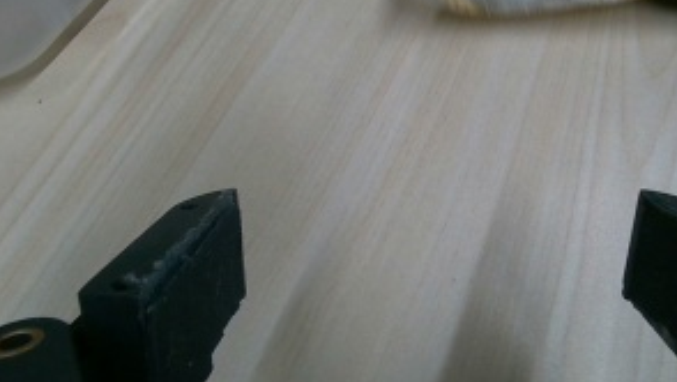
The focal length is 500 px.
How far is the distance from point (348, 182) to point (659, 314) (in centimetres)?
8.5

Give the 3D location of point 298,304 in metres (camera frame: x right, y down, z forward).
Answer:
(-0.010, 0.029, 0.128)

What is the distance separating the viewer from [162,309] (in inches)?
2.69

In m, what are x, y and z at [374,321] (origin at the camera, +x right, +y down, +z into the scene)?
(0.009, 0.033, 0.126)

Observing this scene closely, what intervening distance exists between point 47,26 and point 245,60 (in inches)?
2.11

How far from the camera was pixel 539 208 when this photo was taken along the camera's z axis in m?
0.139

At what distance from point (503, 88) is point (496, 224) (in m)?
0.048

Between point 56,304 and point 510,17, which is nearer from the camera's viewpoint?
point 56,304

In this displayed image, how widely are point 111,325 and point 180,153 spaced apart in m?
0.086

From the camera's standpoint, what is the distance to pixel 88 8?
0.168m

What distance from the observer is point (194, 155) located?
5.74 inches

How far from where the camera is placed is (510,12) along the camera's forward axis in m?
0.168

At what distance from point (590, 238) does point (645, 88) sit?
0.203 ft

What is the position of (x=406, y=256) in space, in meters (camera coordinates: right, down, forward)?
(0.018, 0.018, 0.133)

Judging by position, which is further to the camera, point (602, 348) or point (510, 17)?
point (510, 17)

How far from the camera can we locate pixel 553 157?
0.480 feet

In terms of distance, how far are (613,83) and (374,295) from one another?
10.8 centimetres

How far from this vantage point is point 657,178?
5.64 inches

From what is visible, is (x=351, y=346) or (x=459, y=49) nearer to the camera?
(x=351, y=346)

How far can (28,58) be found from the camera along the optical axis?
0.150m

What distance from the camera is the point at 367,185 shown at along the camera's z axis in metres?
0.142
